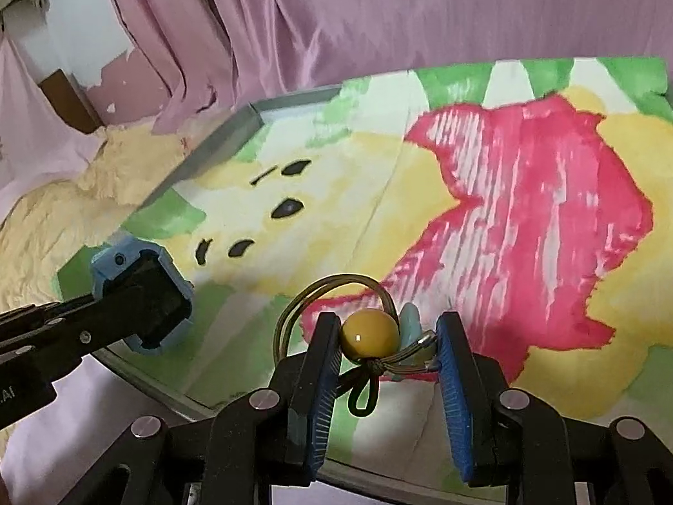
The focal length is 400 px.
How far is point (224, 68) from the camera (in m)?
1.278
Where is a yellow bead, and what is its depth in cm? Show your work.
Location: (371, 336)
Opposite edges: (367, 308), (372, 358)
Apparent size = √((372 - 367)² + (358 - 308)²) = 50 px
Physical size ≈ 1.5 cm
Depth = focal length · physical size / apparent size = 400 · 1.5 / 50 = 12.0 cm
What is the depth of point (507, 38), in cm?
75.4
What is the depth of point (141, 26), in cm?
126.0
